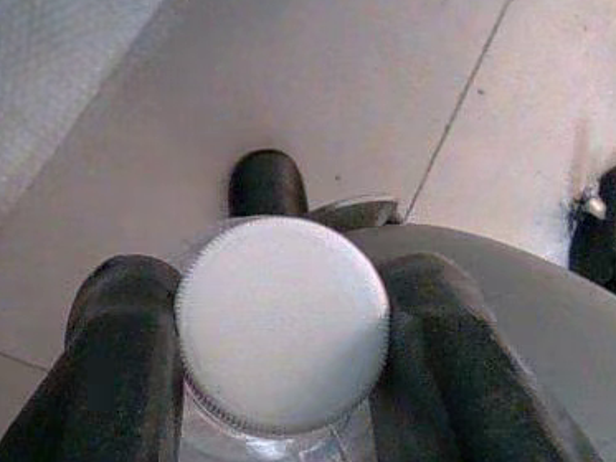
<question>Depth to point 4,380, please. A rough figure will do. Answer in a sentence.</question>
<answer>The range from the camera to point 4,380 is 61 centimeters.</answer>
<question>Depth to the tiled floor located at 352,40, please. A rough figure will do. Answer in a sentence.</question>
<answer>The range from the camera to the tiled floor located at 352,40 is 60 centimeters.</answer>
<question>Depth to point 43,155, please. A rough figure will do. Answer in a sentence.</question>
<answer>The range from the camera to point 43,155 is 57 centimeters.</answer>
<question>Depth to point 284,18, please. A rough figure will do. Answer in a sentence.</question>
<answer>The range from the camera to point 284,18 is 58 centimeters.</answer>
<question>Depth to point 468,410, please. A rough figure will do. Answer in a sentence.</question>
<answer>The range from the camera to point 468,410 is 7 centimeters.</answer>
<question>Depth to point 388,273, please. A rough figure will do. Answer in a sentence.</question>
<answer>The range from the camera to point 388,273 is 10 centimeters.</answer>
